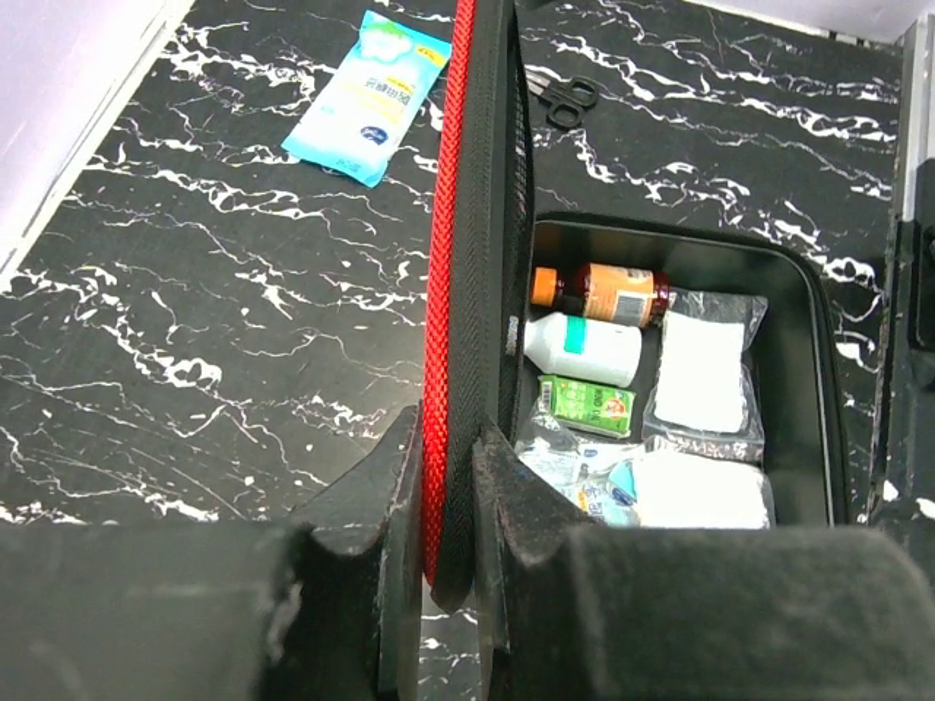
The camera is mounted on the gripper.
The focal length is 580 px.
Q: Could you tell me the width of the green label at pixel column 586, row 405, in inches?
A: The real-world width of the green label at pixel column 586, row 405 is close to 1.3 in.
Q: How far from the camera would you say the brown bottle at pixel column 608, row 292 is, in inches?
A: The camera sees the brown bottle at pixel column 608, row 292 at a depth of 16.7 in.
Q: Compute the real length of the green label at pixel column 586, row 405. (Unit: inches)
A: End to end, the green label at pixel column 586, row 405 spans about 2.7 in.
